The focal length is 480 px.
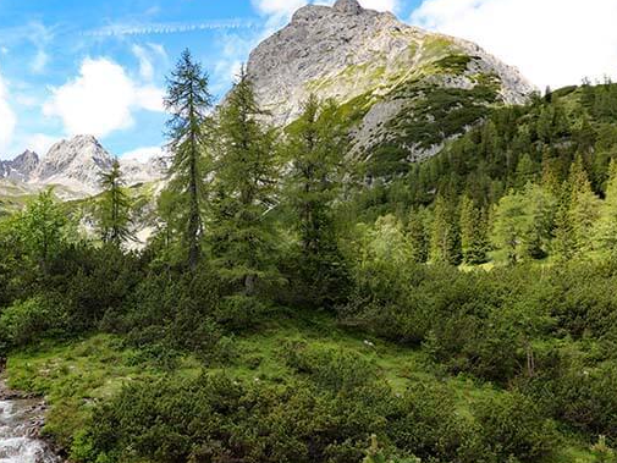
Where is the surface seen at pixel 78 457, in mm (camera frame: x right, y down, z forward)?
(-6957, 6841, 13308)

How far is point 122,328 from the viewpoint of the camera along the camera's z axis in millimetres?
21434

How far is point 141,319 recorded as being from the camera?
847 inches

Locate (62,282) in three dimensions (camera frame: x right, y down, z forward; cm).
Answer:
(-1378, 287, 2517)

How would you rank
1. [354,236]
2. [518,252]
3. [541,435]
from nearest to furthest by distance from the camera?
[541,435] → [354,236] → [518,252]

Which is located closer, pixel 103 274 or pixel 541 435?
pixel 541 435

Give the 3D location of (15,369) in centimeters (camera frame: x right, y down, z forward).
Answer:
(-1253, 588, 1870)

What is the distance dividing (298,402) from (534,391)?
358 inches

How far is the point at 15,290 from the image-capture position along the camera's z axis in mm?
24160

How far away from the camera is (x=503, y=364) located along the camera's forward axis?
20.5m

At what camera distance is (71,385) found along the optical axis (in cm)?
1680

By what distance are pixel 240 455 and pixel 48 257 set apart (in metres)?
21.2

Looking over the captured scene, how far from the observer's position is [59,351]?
20.1m

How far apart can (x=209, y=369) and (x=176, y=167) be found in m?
12.5

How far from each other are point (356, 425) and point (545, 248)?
51080 millimetres

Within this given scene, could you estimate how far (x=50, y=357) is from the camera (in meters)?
19.6

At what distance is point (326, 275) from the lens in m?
27.7

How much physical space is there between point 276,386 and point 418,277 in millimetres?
17795

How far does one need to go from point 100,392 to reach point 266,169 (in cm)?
1442

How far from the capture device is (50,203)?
108 feet

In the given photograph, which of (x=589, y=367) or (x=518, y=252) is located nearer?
(x=589, y=367)

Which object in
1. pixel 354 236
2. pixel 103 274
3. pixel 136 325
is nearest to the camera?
pixel 136 325

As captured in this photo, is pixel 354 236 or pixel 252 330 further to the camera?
pixel 354 236
